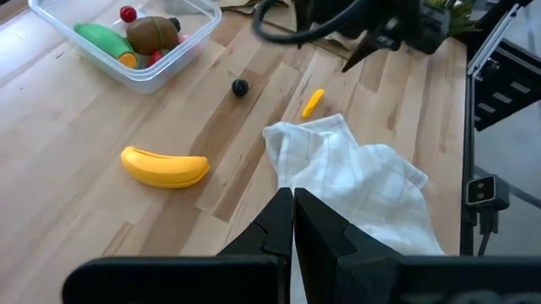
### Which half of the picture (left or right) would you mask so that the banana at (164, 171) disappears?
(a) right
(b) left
(b)

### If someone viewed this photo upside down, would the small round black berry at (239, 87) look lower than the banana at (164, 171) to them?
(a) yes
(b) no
(a)

